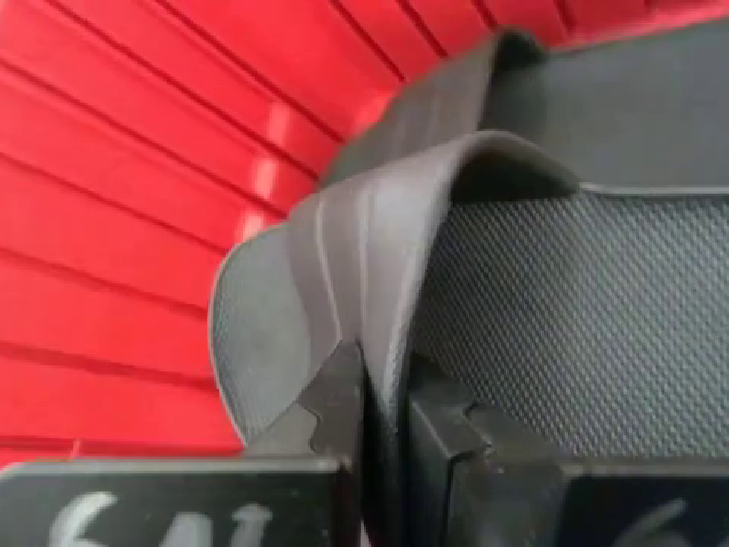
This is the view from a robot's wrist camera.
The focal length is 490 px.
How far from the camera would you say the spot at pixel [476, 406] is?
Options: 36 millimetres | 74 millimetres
74 millimetres
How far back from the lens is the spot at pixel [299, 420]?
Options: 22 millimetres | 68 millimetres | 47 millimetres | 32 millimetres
68 millimetres
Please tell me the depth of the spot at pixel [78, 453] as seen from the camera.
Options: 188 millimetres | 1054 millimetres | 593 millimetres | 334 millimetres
188 millimetres
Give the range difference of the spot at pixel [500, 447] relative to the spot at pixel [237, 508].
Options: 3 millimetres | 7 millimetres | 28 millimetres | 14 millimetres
28 millimetres
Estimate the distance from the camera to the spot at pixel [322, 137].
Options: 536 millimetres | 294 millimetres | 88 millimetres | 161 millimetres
294 millimetres
